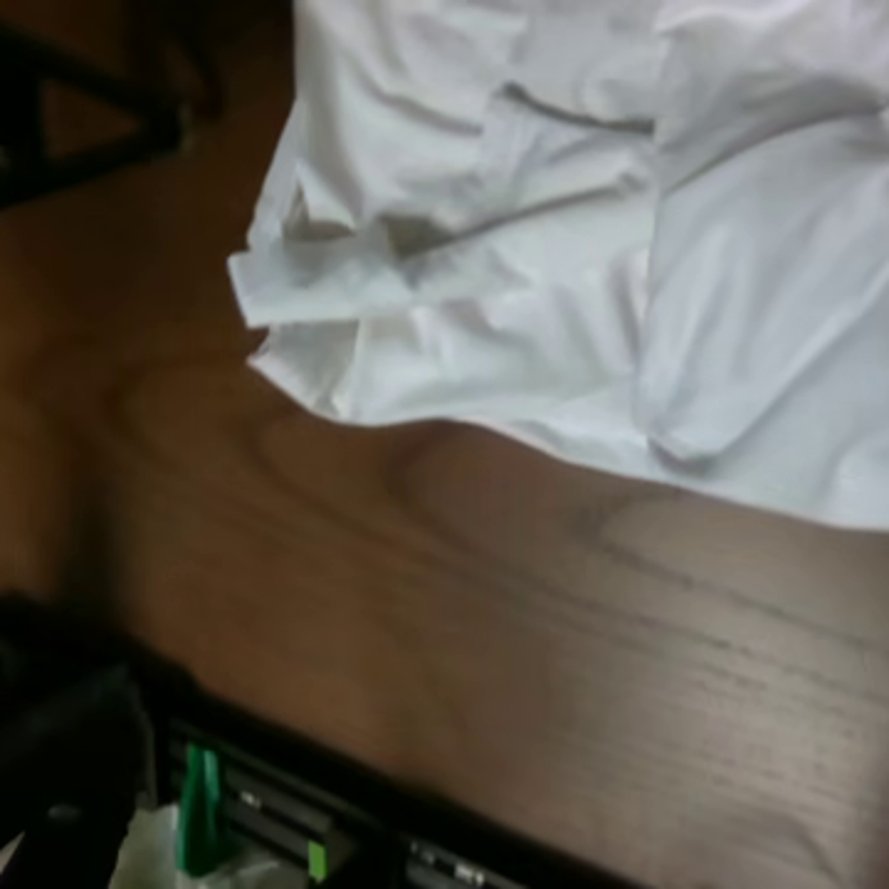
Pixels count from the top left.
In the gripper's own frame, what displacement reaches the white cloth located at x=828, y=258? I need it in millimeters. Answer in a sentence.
Using the gripper's own axes, the move from the fingertips to the white cloth located at x=828, y=258 is 88 millimeters right, 20 millimeters up and 177 millimeters forward.
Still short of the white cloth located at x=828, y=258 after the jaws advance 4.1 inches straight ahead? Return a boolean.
true
